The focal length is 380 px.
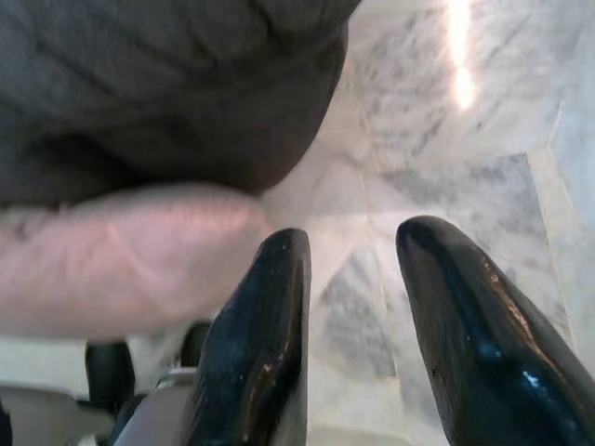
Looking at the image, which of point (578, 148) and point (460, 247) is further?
point (578, 148)

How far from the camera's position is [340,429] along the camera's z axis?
623mm

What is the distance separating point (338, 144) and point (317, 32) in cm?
52.9

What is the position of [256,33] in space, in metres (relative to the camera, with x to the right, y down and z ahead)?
(-0.018, -0.077, 0.159)

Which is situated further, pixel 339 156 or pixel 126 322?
pixel 339 156

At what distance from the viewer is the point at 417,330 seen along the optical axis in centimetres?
9.1

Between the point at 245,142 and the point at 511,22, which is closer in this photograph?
the point at 245,142

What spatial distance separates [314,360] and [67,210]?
0.448m

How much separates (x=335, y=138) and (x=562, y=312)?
50.5 centimetres

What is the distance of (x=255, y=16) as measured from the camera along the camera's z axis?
154mm

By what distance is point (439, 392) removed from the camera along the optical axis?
76mm

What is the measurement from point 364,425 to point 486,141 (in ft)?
1.806

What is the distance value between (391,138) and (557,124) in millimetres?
313

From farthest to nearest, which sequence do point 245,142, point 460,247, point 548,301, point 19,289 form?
1. point 548,301
2. point 19,289
3. point 245,142
4. point 460,247

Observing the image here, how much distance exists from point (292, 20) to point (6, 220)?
0.397 metres

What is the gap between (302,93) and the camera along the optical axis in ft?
0.829

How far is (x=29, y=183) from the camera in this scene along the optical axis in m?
0.332

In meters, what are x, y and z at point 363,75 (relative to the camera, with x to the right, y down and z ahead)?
(0.127, -0.268, 0.723)

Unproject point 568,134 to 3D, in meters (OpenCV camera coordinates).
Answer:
(0.507, -0.149, 0.695)

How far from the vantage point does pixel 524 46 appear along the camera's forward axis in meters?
0.725

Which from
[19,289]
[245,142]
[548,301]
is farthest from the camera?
[548,301]

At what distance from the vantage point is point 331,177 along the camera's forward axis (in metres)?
0.689

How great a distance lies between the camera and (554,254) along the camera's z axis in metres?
0.659
